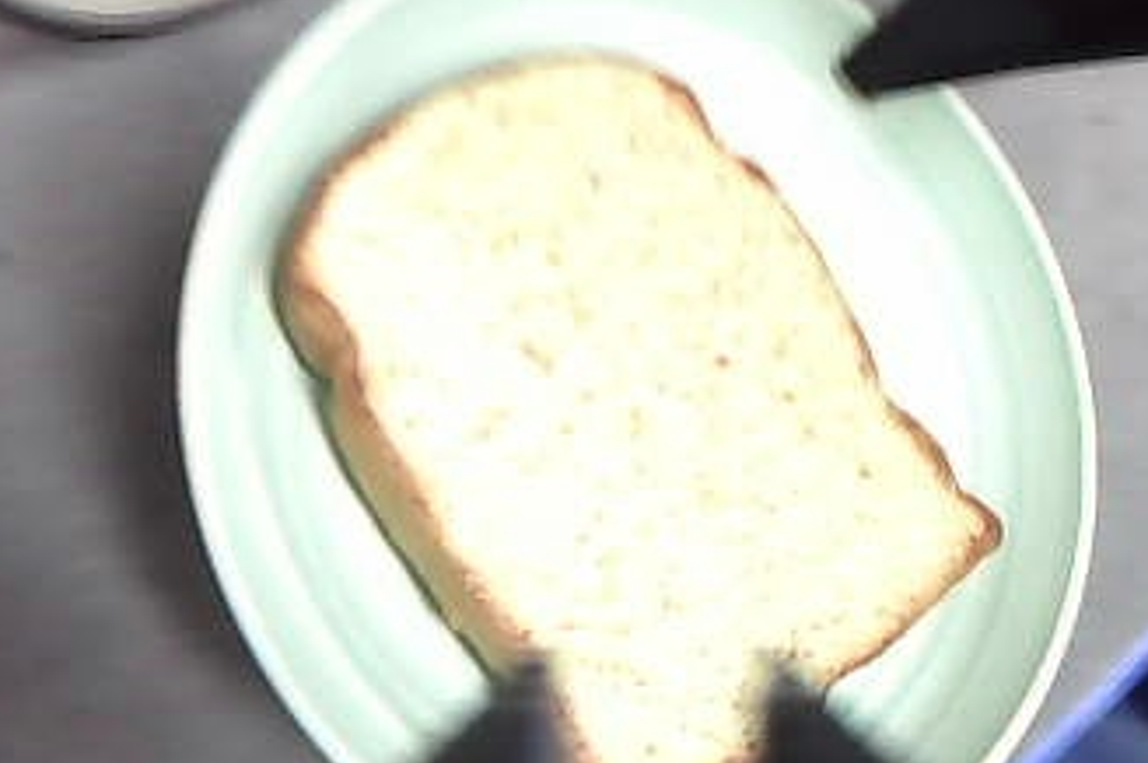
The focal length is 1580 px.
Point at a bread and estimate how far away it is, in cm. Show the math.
Pixel: (610, 414)
Opposite edges: (413, 569), (835, 287)
Size in pixels = √((835 − 413)² + (569 − 287)²) = 508 px
Physical size ≈ 10.5 cm
Distance from the camera = focal length × physical size ÷ size in pixels = 1580 × 10.5 ÷ 508 = 32.7 cm
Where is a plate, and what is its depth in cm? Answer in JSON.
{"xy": [904, 194], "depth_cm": 36.6}
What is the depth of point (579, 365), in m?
0.31
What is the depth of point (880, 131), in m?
0.36
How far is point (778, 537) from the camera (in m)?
0.32
